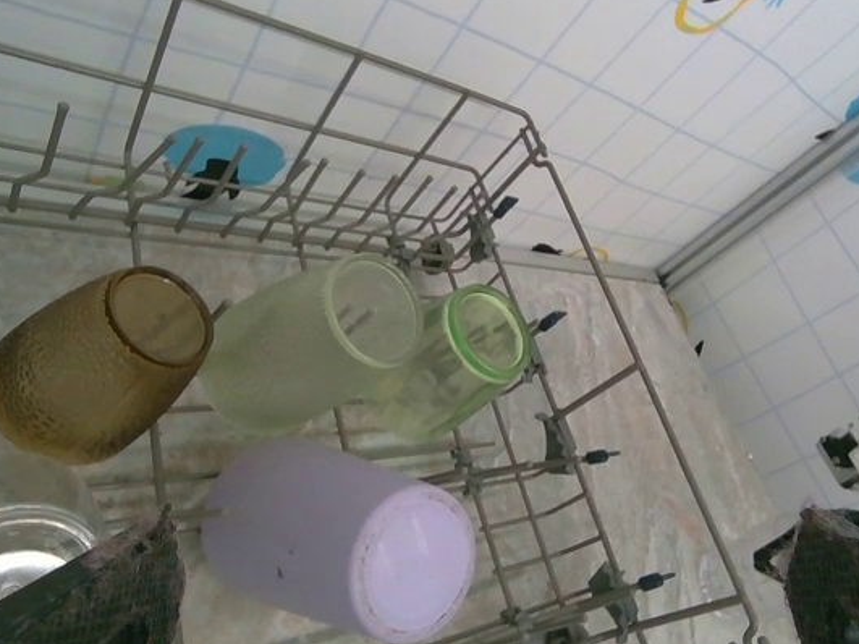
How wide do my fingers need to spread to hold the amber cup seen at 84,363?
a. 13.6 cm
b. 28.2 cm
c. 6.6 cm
c
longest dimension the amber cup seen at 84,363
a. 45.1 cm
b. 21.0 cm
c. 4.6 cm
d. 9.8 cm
d
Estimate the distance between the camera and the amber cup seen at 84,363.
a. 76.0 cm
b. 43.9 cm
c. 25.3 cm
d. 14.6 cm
c
